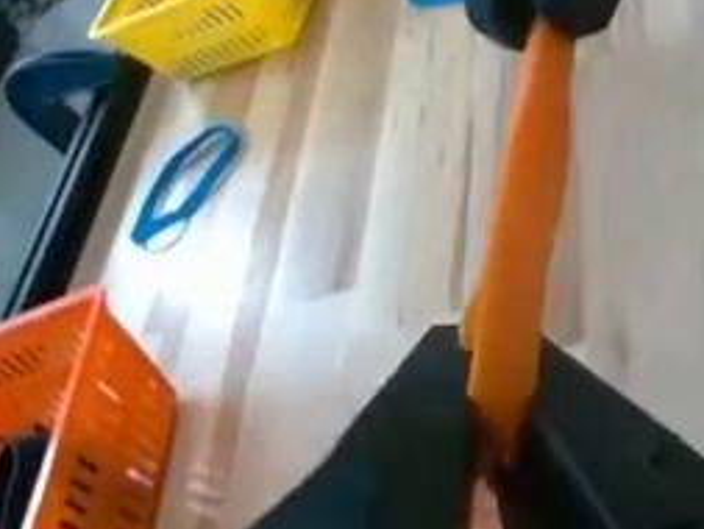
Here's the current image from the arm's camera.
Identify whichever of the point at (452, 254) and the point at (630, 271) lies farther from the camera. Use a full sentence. Between the point at (630, 271) and the point at (452, 254), the one that lies farther from the camera is the point at (452, 254).
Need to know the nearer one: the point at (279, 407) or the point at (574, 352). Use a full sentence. Of the point at (279, 407) and the point at (574, 352), the lower depth value goes to the point at (574, 352).
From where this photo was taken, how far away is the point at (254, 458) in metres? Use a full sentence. Relative to the camera, the point at (254, 458) sits at a depth of 0.320 m.
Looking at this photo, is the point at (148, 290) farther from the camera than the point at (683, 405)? Yes
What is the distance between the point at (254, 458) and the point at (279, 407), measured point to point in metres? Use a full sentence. Between the point at (254, 458) and the point at (279, 407), the distance is 0.019 m.
